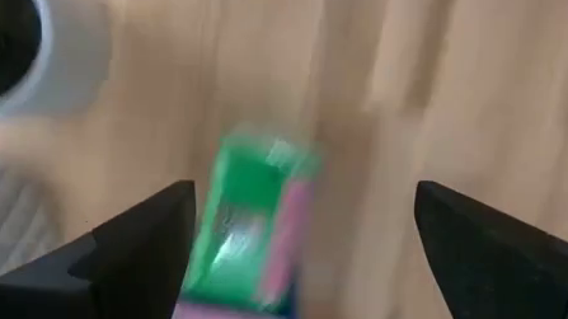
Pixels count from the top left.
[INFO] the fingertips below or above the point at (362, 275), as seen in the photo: Above.
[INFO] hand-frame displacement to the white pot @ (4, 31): 16.1 cm to the left / 2.9 cm up / 13.5 cm forward.
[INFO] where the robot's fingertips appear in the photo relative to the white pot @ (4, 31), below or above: Below.
